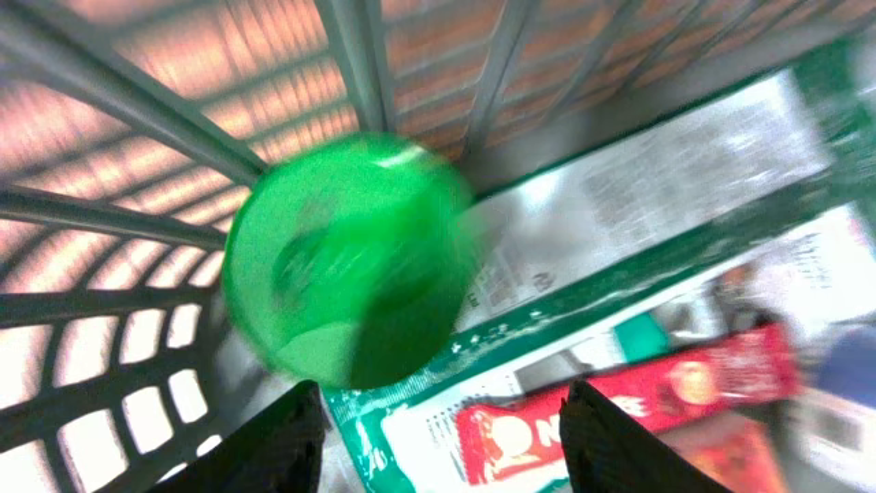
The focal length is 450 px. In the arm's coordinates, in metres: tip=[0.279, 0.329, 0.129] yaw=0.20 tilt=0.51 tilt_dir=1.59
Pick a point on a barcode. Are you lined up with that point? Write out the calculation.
Barcode: pixel (838, 430)
Spot straight below the gripper: (428, 377)
Error right in the image ≈ 0.176 m
Error up in the image ≈ -0.038 m
Image right, in the arm's axes = (cos(yaw), sin(yaw)) = (cos(0.20), sin(0.20)) = (0.980, 0.199)
Image up, in the arm's axes = (-sin(yaw), cos(yaw)) = (-0.199, 0.980)
Move = error right × image right + error up × image up = 0.176 × (0.980, 0.199) + (-0.038) × (-0.199, 0.980) = (0.180, -0.002) m
Target = tip + move = (0.279, 0.329) + (0.180, -0.002) = (0.459, 0.327) m
Length of the move = √(0.180² + (-0.002)²) = 0.180 m
Lined up (within 0.02 m)? 0.180 ≥ 0.02, so no
